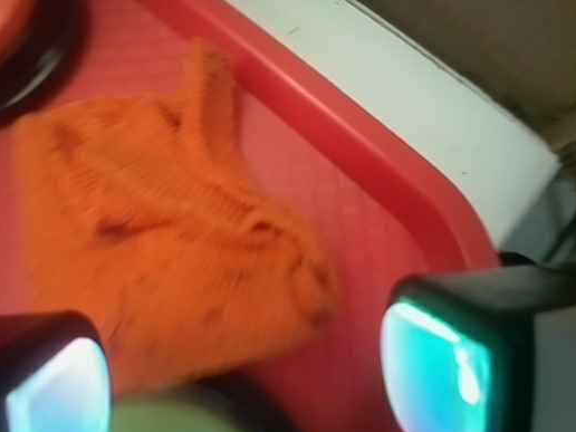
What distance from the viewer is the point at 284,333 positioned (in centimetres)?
8.5

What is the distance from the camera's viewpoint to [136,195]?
108mm

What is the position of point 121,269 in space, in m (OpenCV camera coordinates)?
(-0.053, 0.017, 0.113)

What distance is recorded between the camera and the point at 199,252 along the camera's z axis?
4.21 inches

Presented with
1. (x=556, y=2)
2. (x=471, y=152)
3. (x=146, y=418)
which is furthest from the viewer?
(x=471, y=152)

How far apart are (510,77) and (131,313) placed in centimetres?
16.9

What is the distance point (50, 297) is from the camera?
11.0 centimetres

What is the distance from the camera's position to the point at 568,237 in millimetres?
140

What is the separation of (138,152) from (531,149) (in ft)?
0.496

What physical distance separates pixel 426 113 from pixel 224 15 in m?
0.088

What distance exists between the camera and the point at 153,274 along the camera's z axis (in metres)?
0.111

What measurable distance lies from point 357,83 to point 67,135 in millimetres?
112

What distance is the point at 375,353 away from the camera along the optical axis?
0.441ft

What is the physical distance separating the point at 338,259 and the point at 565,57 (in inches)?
4.38

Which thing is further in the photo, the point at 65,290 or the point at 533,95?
the point at 533,95

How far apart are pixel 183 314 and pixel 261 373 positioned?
0.051 metres

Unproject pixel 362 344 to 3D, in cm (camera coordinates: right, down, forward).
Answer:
(2.6, 4.6, 13.4)

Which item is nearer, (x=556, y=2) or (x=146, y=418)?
(x=146, y=418)

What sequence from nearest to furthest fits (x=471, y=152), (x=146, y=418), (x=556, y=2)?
1. (x=146, y=418)
2. (x=556, y=2)
3. (x=471, y=152)

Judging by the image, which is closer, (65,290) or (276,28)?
(65,290)

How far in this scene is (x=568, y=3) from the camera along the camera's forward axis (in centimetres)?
11.7

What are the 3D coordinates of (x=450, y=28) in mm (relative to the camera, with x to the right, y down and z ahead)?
(68, -78, 153)

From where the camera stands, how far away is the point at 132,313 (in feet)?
0.348
